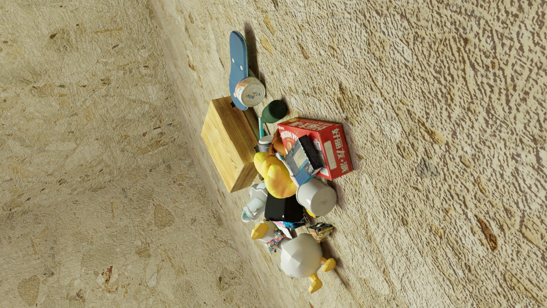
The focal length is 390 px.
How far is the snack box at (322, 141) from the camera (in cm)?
93.3
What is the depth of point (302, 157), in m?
0.886
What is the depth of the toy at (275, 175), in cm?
114.3
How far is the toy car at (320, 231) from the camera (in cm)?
111.4
